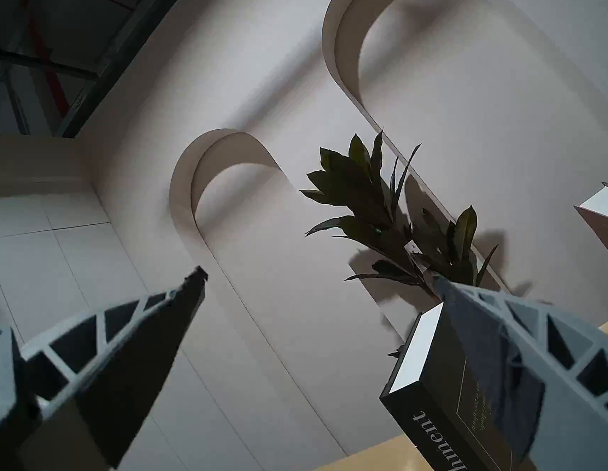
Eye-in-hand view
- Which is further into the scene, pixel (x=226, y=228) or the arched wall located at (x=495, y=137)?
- Looks like pixel (x=226, y=228).
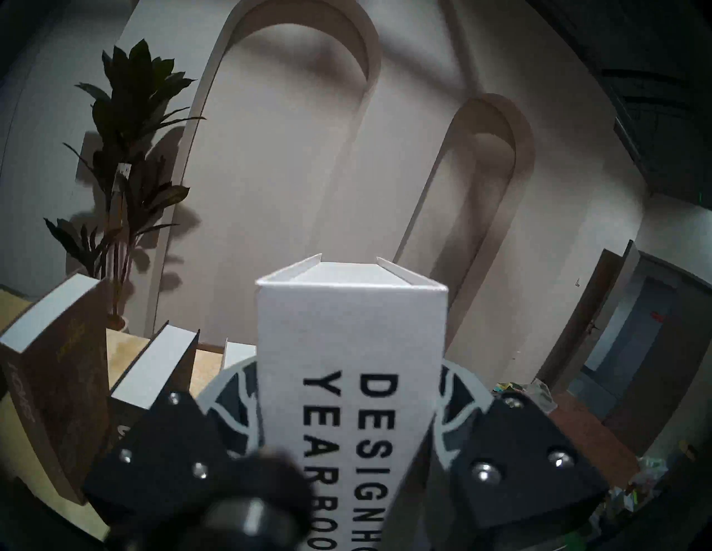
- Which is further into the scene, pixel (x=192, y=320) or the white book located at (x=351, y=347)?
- Looks like pixel (x=192, y=320).
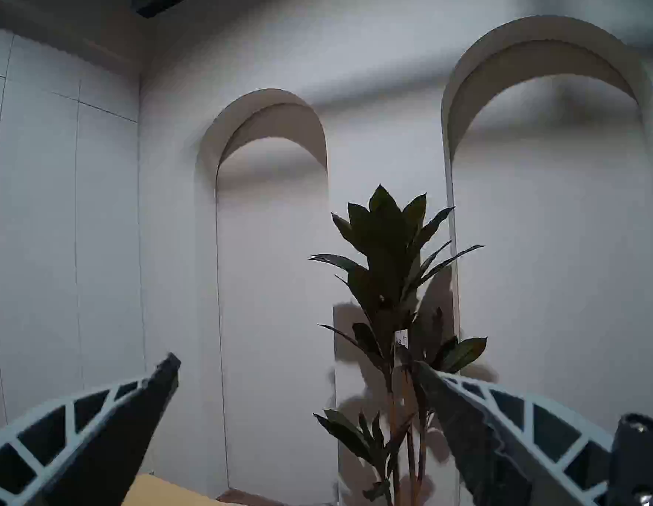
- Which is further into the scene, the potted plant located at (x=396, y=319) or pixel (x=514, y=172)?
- Looks like pixel (x=514, y=172).
